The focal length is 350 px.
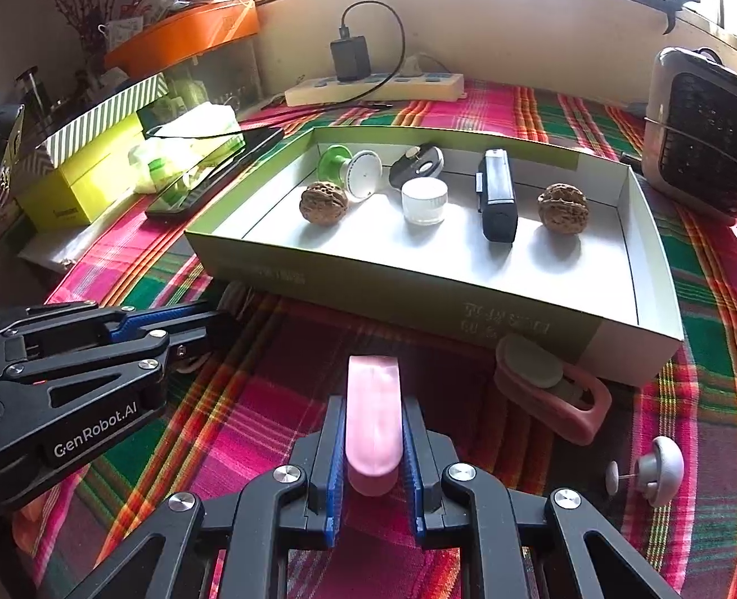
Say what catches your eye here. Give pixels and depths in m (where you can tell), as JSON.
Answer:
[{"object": "small grey knob", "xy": [656, 469]}, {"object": "pink holder", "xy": [557, 393], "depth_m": 0.099}]

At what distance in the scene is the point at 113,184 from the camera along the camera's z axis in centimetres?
34.7

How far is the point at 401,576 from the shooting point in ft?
0.28

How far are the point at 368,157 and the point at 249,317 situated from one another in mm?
124

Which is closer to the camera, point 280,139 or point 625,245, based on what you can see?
point 625,245

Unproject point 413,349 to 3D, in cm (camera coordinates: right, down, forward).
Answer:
(1.9, 2.1, 14.3)

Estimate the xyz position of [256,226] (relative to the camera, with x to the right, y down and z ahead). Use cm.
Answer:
(-7.6, -5.0, 22.2)

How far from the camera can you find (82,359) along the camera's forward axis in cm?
8.5

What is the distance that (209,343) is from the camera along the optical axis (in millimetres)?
143

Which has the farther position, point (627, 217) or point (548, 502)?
point (627, 217)

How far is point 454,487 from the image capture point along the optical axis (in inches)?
2.76

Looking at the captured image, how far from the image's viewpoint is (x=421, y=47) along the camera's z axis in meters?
0.43

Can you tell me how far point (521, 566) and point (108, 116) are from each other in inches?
19.67

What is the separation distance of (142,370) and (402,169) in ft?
0.64

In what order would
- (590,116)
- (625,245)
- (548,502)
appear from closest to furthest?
(548,502) < (625,245) < (590,116)

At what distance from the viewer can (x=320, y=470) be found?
0.08m

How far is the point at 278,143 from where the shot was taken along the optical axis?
0.33 meters
